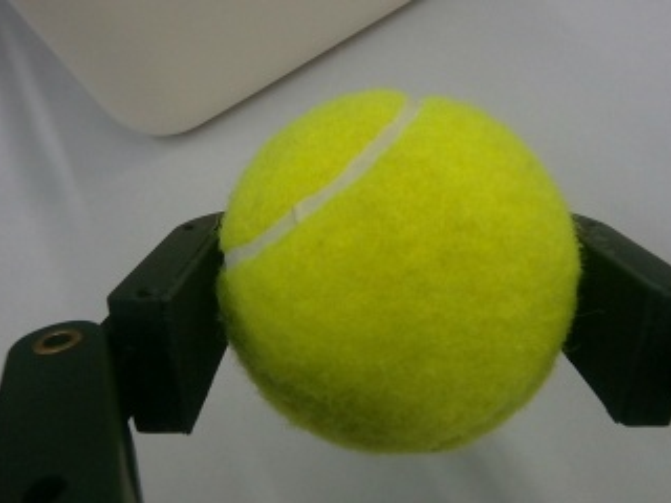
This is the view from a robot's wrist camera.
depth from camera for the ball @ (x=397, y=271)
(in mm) 69 millimetres.
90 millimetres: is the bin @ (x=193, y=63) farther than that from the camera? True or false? True.
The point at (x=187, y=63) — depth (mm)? 194 millimetres.
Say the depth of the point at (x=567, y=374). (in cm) 15.6 centimetres.
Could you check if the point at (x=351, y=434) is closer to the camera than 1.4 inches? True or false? False.
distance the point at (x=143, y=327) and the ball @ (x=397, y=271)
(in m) 0.040 metres.
